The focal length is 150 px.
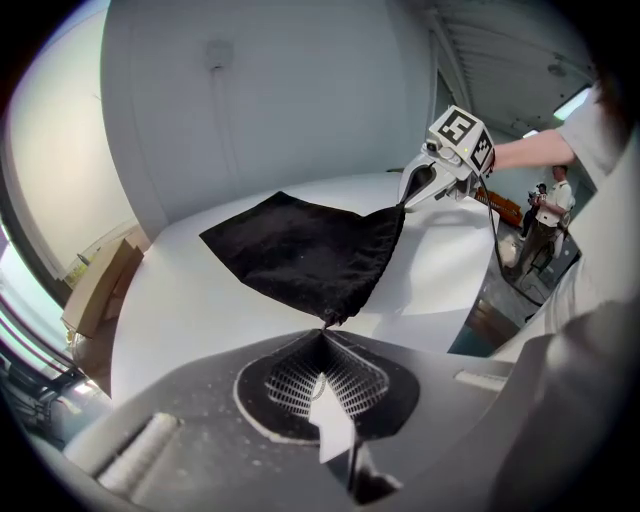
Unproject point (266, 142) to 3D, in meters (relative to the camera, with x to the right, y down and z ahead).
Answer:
(-0.202, -0.425, 0.476)

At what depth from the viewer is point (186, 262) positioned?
9.15 inches

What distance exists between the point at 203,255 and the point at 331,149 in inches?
28.25

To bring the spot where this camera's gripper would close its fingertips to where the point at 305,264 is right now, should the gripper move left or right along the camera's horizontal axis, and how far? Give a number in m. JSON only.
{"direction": "left", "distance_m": 0.028}

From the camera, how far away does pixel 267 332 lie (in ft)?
0.48

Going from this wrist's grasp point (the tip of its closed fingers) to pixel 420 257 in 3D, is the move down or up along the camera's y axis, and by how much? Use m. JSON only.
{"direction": "up", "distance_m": 0.048}

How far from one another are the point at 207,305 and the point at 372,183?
62.2 cm

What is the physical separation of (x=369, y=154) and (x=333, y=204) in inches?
27.45

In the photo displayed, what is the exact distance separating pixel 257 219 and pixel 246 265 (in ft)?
0.47

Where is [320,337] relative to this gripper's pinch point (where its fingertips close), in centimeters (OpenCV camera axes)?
(-0.8, 0.6, -1.0)

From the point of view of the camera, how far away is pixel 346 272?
183mm

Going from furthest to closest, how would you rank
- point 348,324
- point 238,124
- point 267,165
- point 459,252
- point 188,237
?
point 267,165, point 238,124, point 188,237, point 459,252, point 348,324

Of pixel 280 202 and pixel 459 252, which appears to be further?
pixel 280 202

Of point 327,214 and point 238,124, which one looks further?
point 238,124

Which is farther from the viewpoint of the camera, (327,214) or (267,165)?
(267,165)

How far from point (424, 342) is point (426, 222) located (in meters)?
0.28

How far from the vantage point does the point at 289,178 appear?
61.2cm

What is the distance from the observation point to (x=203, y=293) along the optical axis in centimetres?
18.2

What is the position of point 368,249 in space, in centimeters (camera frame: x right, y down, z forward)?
(7.1, -0.7, 21.3)

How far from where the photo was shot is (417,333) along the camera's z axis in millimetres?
136

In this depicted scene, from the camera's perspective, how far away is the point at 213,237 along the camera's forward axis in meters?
0.27

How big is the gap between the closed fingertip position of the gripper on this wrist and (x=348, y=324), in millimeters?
53

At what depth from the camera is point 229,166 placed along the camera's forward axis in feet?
1.46

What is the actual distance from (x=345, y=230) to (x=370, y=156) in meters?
0.83

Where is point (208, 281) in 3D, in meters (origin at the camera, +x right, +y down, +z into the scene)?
(-0.170, 0.042, 0.198)

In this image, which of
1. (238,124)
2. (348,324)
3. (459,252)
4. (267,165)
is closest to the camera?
(348,324)

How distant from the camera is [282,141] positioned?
508 millimetres
